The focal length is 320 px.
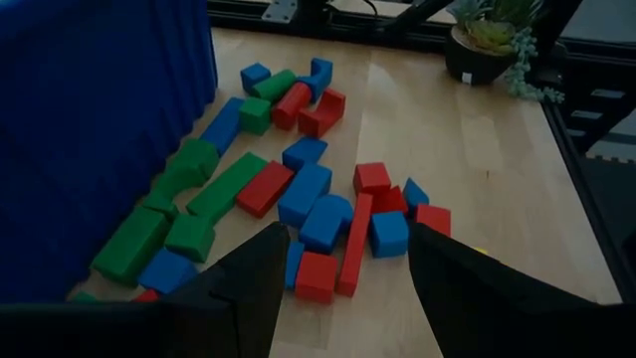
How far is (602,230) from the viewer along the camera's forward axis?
32.1 centimetres

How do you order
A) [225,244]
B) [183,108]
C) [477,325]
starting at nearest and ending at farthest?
[477,325]
[225,244]
[183,108]

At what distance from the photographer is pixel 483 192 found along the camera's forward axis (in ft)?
1.143

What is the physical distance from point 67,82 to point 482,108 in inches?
17.97

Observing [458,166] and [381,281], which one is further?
[458,166]

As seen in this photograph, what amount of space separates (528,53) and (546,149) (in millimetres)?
142

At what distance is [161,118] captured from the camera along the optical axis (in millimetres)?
326

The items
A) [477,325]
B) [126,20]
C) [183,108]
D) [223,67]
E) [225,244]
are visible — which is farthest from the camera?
[223,67]

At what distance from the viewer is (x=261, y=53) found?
51.5cm

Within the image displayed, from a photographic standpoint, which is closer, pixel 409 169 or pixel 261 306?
pixel 261 306

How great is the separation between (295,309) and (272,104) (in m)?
0.261

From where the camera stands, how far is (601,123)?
57.0 centimetres

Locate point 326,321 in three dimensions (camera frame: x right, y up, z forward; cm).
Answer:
(0.7, -11.5, 25.8)

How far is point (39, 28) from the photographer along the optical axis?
0.179 meters

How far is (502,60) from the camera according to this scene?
0.432m

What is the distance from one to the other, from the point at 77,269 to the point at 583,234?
1.529 ft

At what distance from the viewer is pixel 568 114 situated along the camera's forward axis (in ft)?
1.844

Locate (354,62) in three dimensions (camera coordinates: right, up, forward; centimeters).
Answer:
(5.8, 18.4, 50.6)

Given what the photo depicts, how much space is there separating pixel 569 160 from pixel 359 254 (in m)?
0.308

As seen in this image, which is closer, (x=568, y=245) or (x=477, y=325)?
(x=477, y=325)

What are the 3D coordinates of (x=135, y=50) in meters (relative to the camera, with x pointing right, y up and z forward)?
(-0.148, 0.105, 0.262)

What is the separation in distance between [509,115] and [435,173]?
0.167 meters

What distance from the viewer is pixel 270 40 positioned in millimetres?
543
